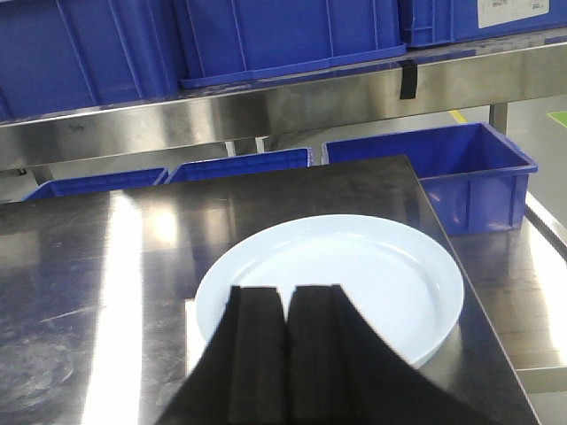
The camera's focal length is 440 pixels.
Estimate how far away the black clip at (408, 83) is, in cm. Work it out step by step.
True size ≈ 4.5 cm
Opposite edges: (408, 59), (408, 98)
Size in the image = 98 - 59 = 39 px
Distance from the camera = focal length × true size / size in the image = 440 × 4.5 / 39 = 50.8 cm
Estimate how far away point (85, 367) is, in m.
0.295
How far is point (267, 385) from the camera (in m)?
0.079
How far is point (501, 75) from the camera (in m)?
0.488
